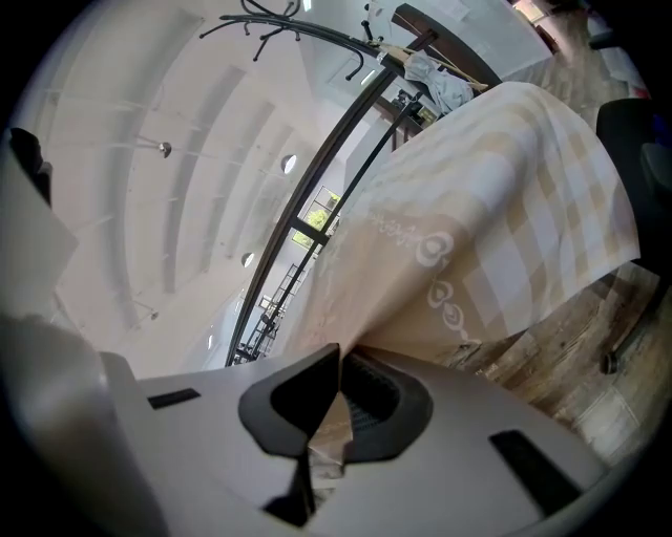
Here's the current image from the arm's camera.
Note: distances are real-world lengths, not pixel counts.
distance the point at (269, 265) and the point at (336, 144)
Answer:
roughly 65.2 centimeters
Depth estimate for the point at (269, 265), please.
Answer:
roughly 79.4 centimeters
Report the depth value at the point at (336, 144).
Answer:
roughly 54.9 centimeters
